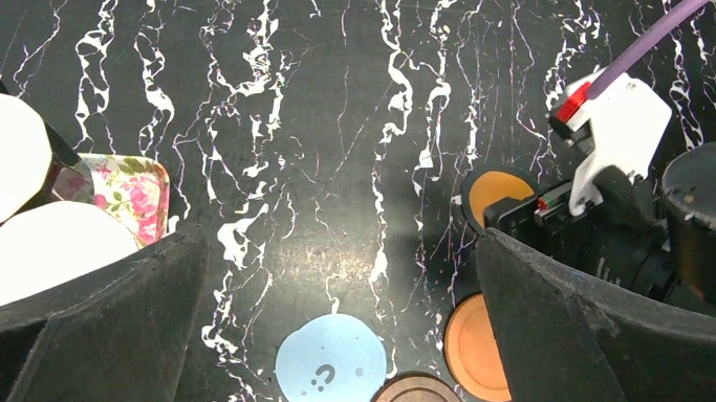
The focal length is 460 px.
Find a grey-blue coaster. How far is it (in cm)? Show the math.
Pixel: (329, 356)
Edges: (289, 335), (373, 396)
Span in pixels = sqrt((373 - 289)^2 + (396 - 335)^2) = 104 px
Actual span: about 8.4 cm
Depth = focal length * actual span / span in pixels = 460 * 8.4 / 104 = 37.2 cm
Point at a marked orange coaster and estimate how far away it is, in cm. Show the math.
Pixel: (469, 340)
Edges: (458, 306), (485, 400)
Span in pixels = sqrt((485 - 458)^2 + (400 - 306)^2) = 98 px
Actual span: about 7.9 cm
Depth = focal length * actual span / span in pixels = 460 * 7.9 / 98 = 37.1 cm
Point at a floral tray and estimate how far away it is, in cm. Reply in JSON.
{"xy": [132, 183], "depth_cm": 37.0}
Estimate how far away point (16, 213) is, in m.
0.248
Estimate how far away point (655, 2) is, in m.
0.531
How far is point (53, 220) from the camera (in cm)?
24.7
